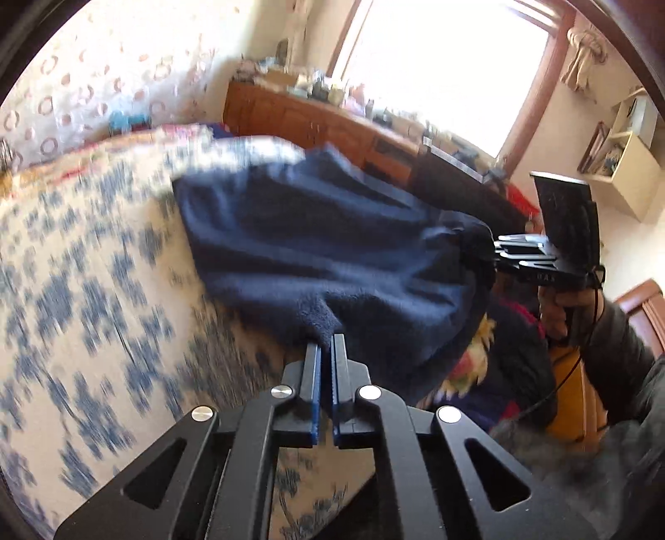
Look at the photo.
Prompt: Tell me how far into the scene the spot at (x=259, y=187) sits, measured from the camera. In centimetres, please.
Response: 25.2 centimetres

Prompt: From where the camera sits, does the spot at (x=400, y=165) lie nearer than the spot at (x=129, y=245)? Yes or no?
Response: no

Prompt: depth from camera for the spot at (x=425, y=197)
In centimetres, please.
Response: 75.9 centimetres

Prompt: How far away from the viewer does the spot at (x=230, y=363) sit? In centimetres, please.
Response: 15.5 centimetres

Prompt: Looking at this photo, what's the depth of the spot at (x=282, y=415)? In centimetres, please.
Response: 6.8 centimetres

Prompt: What is the distance between the camera and the spot at (x=473, y=244)? In centimetres, please.
Response: 23.7 centimetres

Prompt: Using depth, how far is the spot at (x=230, y=363) from the spot at (x=473, y=244)? In centimetres, please.
Response: 25.0 centimetres

Prompt: need distance the spot at (x=282, y=415) to the spot at (x=400, y=165)
In centimetres, please.
Response: 128.0 centimetres

